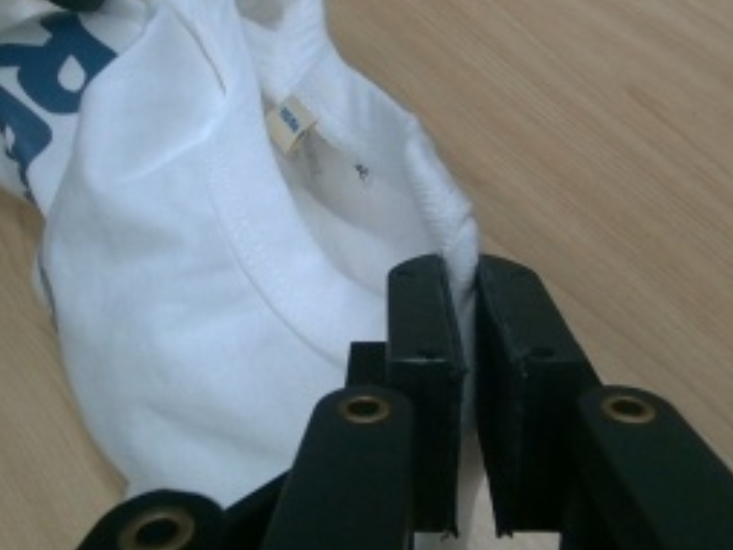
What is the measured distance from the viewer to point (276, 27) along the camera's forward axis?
0.583 ft

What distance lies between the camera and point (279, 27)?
177mm

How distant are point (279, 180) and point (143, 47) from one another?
0.067 meters

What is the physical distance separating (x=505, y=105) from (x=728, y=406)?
0.479 feet

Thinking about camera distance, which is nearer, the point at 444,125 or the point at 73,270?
the point at 73,270

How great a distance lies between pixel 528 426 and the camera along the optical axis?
0.243 ft

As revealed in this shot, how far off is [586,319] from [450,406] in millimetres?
159

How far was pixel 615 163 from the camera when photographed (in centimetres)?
25.1

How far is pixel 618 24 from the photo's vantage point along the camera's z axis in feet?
0.951

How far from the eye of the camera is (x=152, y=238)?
0.134m

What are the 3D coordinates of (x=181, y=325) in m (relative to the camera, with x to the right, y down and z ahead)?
(-0.035, 0.010, 0.124)

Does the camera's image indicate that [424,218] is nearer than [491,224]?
Yes

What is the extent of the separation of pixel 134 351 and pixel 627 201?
0.193m

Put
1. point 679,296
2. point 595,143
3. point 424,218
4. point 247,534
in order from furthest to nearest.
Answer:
1. point 595,143
2. point 679,296
3. point 424,218
4. point 247,534

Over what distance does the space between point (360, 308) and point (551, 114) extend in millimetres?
184

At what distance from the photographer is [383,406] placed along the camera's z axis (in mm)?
70

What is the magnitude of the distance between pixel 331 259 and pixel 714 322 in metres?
0.160

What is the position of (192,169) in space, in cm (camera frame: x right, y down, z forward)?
(-3.8, -2.3, 14.1)

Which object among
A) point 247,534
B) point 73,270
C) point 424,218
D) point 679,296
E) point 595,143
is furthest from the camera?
point 595,143

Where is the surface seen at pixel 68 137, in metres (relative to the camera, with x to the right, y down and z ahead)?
(-0.090, -0.042, 0.195)

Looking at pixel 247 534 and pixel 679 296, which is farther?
pixel 679 296

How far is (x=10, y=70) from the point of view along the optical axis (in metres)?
0.199

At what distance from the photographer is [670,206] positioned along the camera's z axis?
24.1 centimetres
